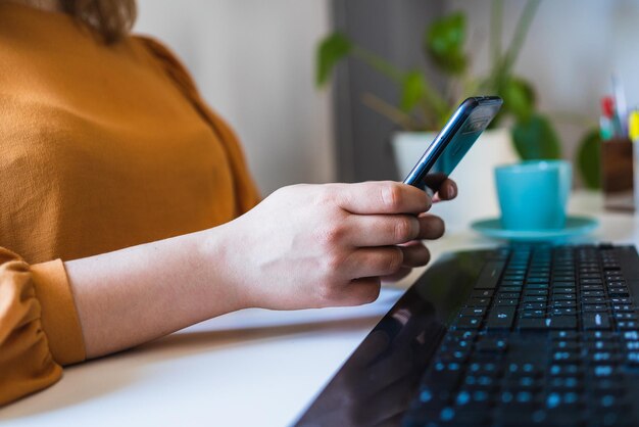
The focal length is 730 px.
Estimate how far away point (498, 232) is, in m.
0.903
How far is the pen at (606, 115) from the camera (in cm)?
121.6
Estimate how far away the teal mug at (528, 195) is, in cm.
91.6
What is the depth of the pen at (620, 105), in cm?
120.0
